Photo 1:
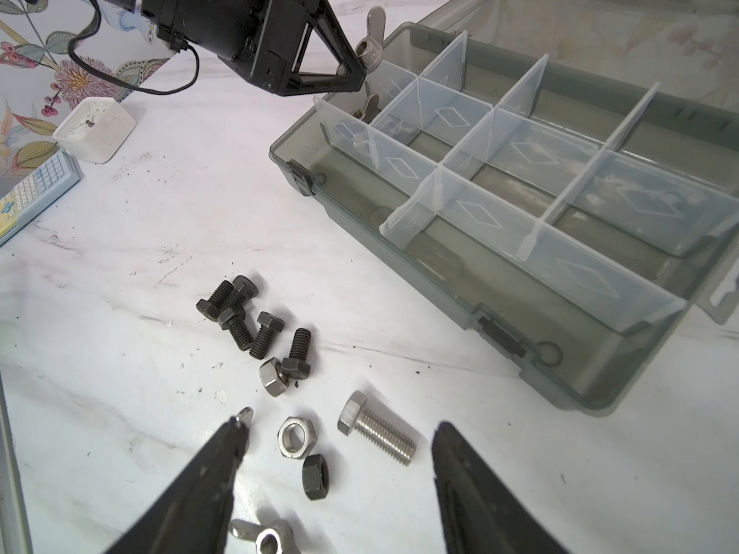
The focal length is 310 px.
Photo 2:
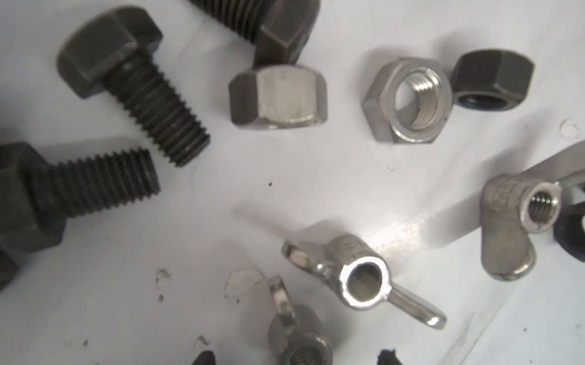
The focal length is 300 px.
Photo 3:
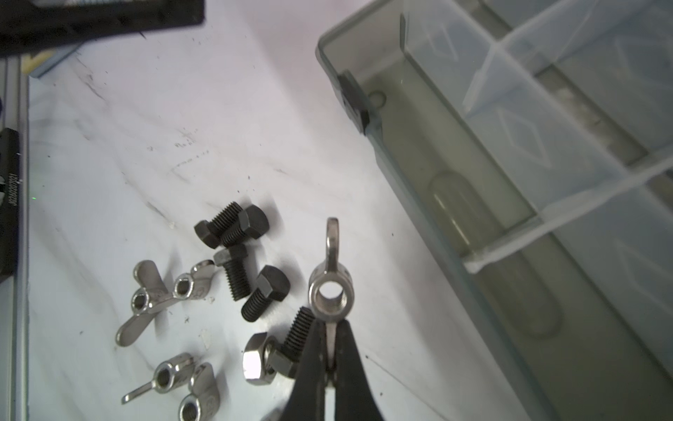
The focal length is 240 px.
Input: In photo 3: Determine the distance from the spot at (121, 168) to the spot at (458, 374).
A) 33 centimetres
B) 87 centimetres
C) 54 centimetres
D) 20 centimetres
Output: A
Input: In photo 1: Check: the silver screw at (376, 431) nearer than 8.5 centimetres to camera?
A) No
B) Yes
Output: A
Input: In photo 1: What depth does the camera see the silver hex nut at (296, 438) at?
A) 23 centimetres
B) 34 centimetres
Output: A
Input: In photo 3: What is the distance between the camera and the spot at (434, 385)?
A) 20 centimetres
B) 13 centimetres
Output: B
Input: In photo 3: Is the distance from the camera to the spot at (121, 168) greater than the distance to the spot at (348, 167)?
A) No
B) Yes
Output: B
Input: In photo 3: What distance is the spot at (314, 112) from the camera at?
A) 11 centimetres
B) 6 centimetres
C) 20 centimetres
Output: C
